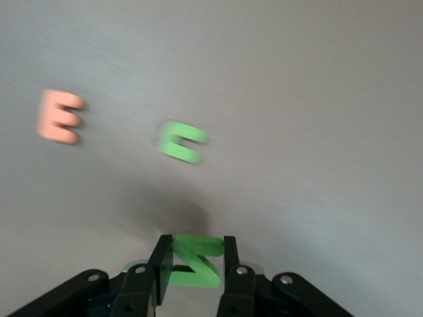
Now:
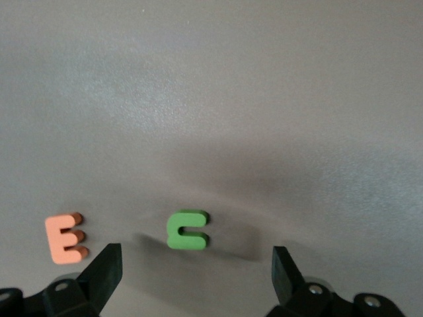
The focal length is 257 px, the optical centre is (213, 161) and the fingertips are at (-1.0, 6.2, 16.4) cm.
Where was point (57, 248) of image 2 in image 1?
[50, 122]
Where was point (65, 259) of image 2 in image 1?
[53, 135]
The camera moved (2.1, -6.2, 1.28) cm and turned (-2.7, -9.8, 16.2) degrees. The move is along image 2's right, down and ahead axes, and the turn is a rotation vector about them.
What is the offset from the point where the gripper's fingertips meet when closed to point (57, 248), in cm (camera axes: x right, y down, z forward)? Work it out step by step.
Same point in image 1: (50, 122)
Lens distortion: small
With the camera's turn undone = (50, 122) rotated by (2.7, 9.8, -16.2) degrees = (100, 151)
Parallax in y = 151 - 248 = -97 px
Pixels from centre = 151 - 161 = -10 px
Depth = (focal length · move down - pixels from centre · move ahead) / parallax = (257 · (-6.2) - (-10) · 1.28) / (-97) = (-1593.4 - (-12.8)) / (-97) = -1580.6 / (-97) = 16.3 cm
Right of the camera = (x - centre x) · depth / focal length = (57 - 213) · 16.3 / 257 = -9.9 cm
Down from the camera = (y - centre y) · depth / focal length = (248 - 161) · 16.3 / 257 = 5.5 cm
Offset = (right, down, depth) - fingertips = (-9.9, 5.5, 16.3) - (-1.0, 6.2, 16.4) = (-8.9, -0.7, -0.1) cm
Between the fingers? no
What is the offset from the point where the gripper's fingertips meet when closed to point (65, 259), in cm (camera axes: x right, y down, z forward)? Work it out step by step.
Same point in image 1: (53, 135)
Lens distortion: small
With the camera's turn undone = (53, 135) rotated by (2.7, 9.8, -16.2) degrees = (106, 162)
Parallax in y = 162 - 259 = -97 px
Pixels from centre = 162 - 161 = 1 px
Depth = (focal length · move down - pixels from centre · move ahead) / parallax = (257 · (-6.2) - 1 · 1.28) / (-97) = (-1593.4 - 1.28) / (-97) = -1594.68 / (-97) = 16.4 cm
Right of the camera ≈ -9.6 cm
Down from the camera ≈ 6.4 cm
Offset = (right, down, depth) - fingertips = (-9.6, 6.4, 16.4) - (-1.0, 6.2, 16.4) = (-8.6, 0.2, 0.0) cm
Between the fingers? no
